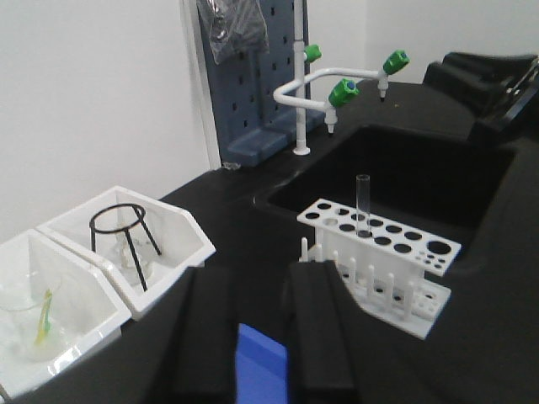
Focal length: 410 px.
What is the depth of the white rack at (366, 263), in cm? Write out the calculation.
True size ≈ 22.5 cm
Edges: (301, 239), (449, 294)
Size in pixels = √((449 − 301)² + (294 − 239)²) = 158 px
Distance = focal length × true size / size in pixels = 410 × 22.5 / 158 = 58.4 cm
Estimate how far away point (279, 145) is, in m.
1.052
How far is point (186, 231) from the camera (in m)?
0.666
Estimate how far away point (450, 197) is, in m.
1.053
